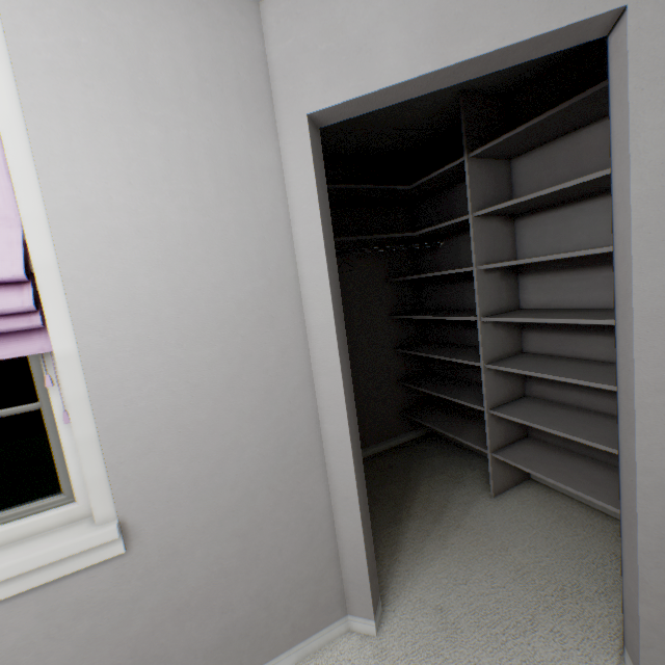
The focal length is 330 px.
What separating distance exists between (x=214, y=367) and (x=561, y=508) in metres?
2.21

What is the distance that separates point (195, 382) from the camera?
114 centimetres

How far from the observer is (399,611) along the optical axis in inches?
59.9

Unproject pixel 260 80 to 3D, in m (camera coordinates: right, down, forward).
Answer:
(-0.25, -0.89, 1.17)

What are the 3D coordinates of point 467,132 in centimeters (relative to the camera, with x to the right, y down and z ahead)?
(77, -115, 192)

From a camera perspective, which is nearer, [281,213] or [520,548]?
[281,213]

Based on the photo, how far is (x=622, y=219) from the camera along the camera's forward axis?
957mm

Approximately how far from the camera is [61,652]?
1023 mm

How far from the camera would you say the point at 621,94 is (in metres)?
0.91

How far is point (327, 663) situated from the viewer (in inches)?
53.1

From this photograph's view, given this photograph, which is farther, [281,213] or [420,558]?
[420,558]

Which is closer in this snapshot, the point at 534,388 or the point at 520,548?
the point at 520,548

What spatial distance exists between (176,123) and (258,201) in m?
0.34

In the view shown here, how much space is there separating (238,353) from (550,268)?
186cm

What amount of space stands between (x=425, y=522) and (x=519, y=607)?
0.64 meters

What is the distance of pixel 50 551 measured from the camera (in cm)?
96

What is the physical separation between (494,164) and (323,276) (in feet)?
4.97

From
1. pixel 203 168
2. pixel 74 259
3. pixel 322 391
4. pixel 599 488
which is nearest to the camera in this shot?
pixel 74 259

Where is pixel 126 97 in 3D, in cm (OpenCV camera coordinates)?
(-63, -72, 101)

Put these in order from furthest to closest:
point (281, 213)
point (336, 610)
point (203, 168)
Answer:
point (336, 610) → point (281, 213) → point (203, 168)

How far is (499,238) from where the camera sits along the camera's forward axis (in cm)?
208

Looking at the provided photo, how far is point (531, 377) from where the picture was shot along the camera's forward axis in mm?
2203

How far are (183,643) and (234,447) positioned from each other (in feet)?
2.30
